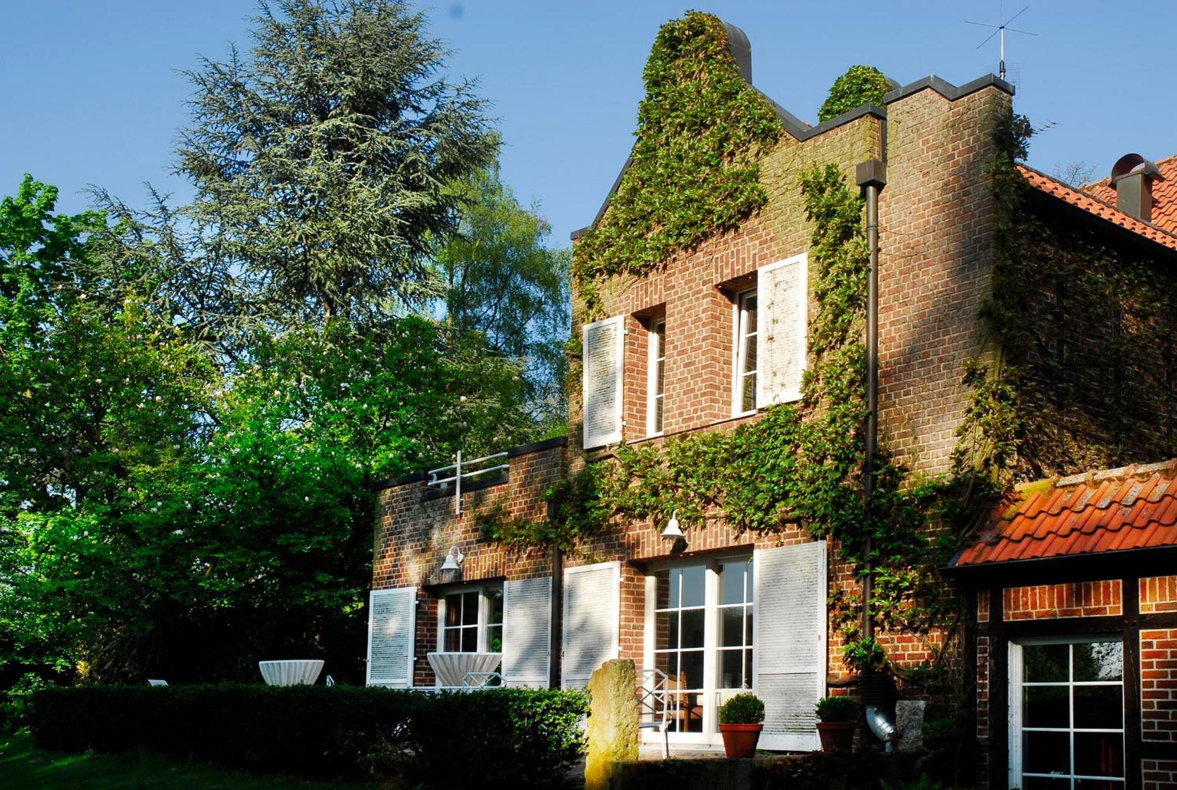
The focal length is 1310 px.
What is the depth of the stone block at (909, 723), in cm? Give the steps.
Endpoints: (911, 700), (909, 752)
Real size ≈ 40.1 cm
Size in pixels = √((911 - 909)² + (752 - 700)²) = 52 px
Depth = focal length × real size / size in pixels = 1310 × 40.1 / 52 = 1010.2 cm
